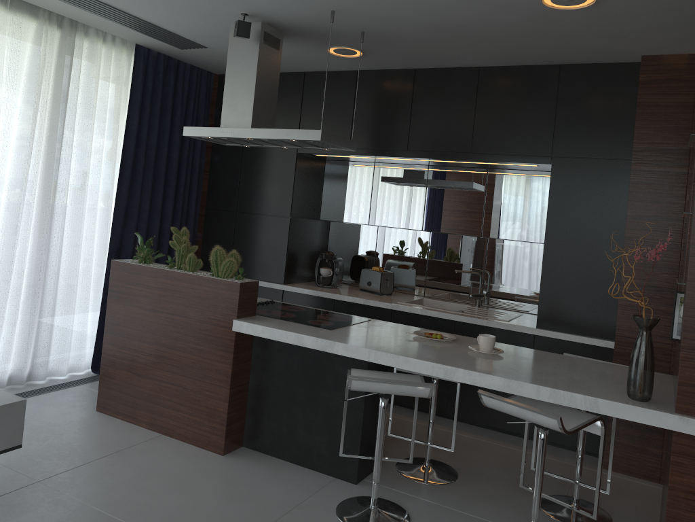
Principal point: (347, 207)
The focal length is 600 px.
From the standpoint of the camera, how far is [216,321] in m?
3.39

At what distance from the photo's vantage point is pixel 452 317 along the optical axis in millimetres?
4283

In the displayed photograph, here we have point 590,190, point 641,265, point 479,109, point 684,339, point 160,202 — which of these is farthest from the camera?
point 160,202

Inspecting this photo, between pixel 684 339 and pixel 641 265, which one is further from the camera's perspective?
pixel 641 265

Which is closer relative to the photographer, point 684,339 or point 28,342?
point 684,339

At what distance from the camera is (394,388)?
2.60 meters

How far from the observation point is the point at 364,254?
17.8ft

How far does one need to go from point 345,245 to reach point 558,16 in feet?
9.62

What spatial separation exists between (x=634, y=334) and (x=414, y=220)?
192cm

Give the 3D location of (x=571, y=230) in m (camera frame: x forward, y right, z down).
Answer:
(3.97, 1.48, 0.15)

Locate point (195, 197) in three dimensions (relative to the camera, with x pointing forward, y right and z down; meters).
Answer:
(5.38, -1.37, -0.09)

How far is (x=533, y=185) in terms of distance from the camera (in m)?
4.56

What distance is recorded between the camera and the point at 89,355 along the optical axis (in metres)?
4.63

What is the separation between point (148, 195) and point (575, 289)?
10.9 ft

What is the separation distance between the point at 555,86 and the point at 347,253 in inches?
93.0

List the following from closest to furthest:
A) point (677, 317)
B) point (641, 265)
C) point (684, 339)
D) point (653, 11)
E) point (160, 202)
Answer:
point (684, 339), point (677, 317), point (653, 11), point (641, 265), point (160, 202)

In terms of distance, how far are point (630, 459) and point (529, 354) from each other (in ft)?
3.77

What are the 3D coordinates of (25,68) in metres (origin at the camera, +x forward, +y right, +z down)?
(4.01, -2.15, -0.92)

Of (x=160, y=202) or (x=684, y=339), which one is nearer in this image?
(x=684, y=339)

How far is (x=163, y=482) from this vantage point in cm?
294

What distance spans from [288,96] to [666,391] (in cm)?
356

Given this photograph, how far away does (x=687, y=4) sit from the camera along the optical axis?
2.86 metres

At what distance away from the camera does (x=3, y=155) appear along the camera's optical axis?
3877 millimetres
